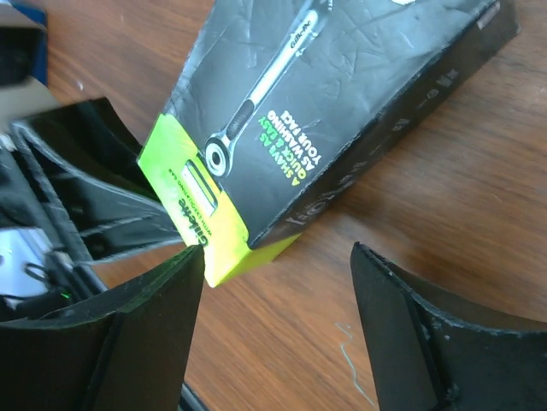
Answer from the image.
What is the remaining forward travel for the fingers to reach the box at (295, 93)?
Still 43 mm.
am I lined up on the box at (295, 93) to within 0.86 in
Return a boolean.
False
